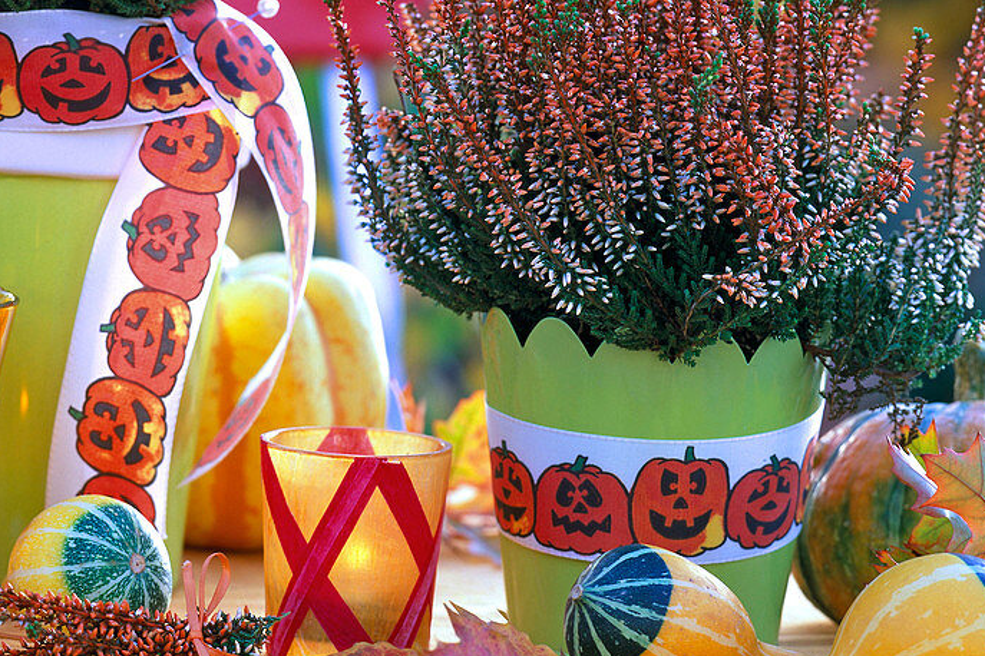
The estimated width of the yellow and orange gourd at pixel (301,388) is 8.2 cm.
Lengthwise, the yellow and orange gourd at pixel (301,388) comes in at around 13.8 cm.
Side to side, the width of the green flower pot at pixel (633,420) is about 11.4 cm.
